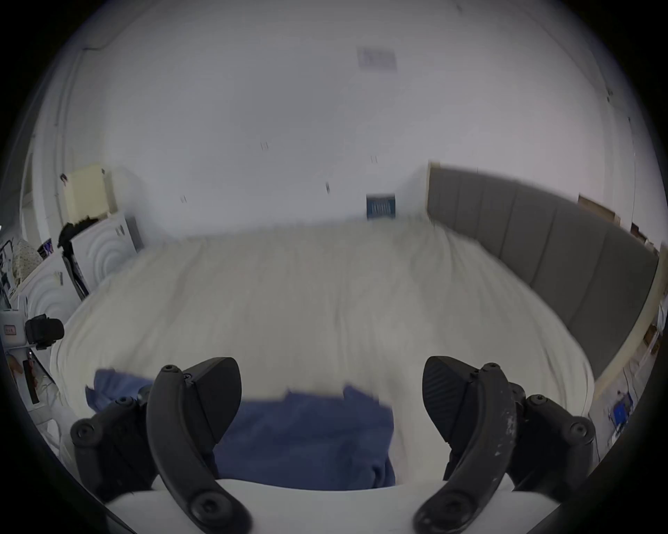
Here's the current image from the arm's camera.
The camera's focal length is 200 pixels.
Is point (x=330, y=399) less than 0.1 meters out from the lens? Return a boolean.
false
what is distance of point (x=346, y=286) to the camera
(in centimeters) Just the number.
52.8
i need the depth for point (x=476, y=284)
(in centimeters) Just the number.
45.4
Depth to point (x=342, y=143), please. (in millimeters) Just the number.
951
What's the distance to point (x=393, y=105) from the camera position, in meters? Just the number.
0.833
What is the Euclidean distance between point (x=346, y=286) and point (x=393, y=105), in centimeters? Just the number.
105.4
